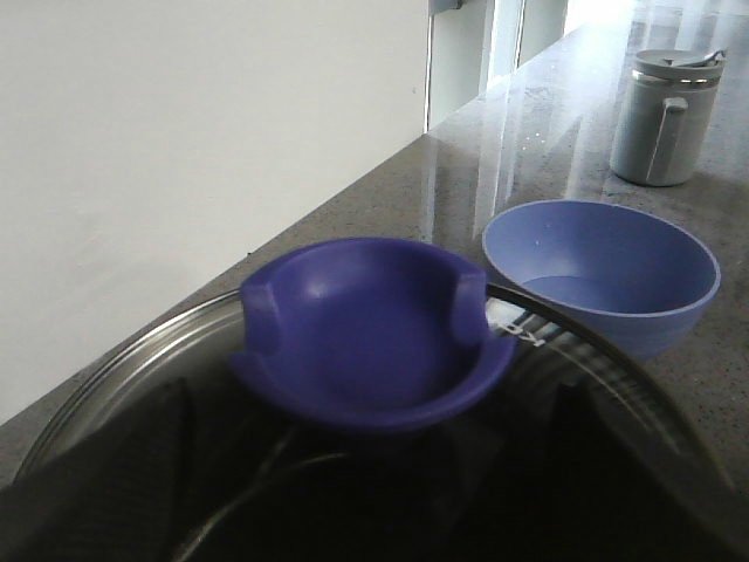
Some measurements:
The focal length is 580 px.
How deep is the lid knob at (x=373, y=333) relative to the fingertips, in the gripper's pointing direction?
1.9 cm
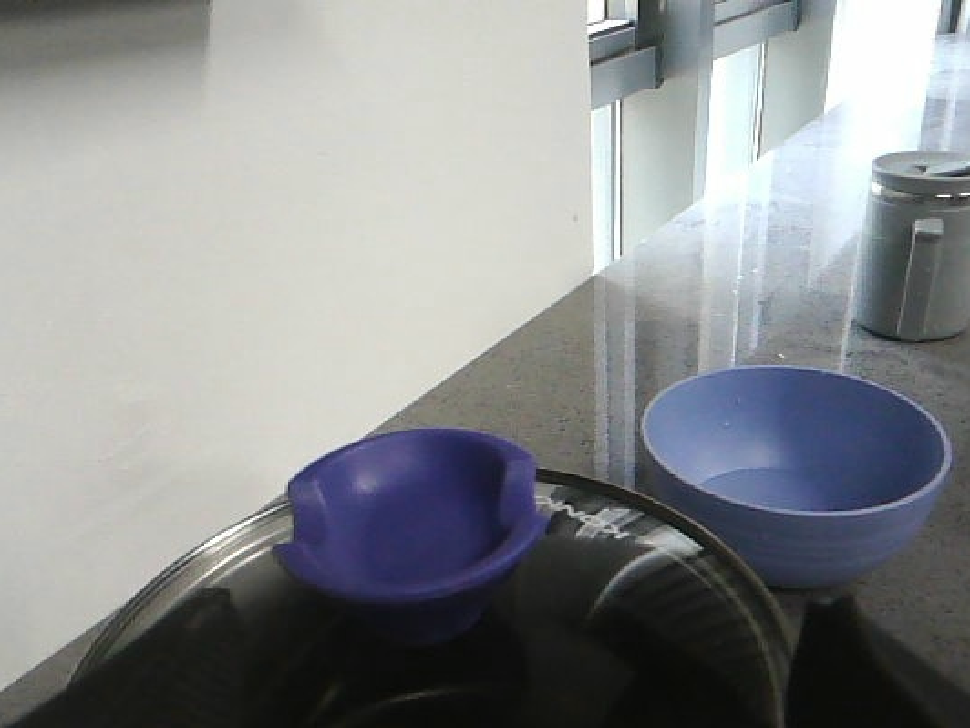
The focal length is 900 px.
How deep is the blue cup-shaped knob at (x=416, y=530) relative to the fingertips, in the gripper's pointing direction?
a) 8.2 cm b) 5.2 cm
a
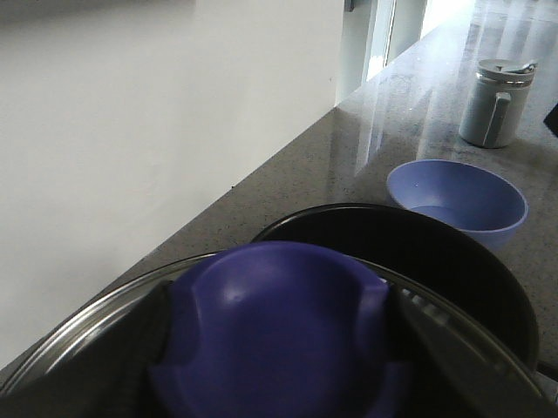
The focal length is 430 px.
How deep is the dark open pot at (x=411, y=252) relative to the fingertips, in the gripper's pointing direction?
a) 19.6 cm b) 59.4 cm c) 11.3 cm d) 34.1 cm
a
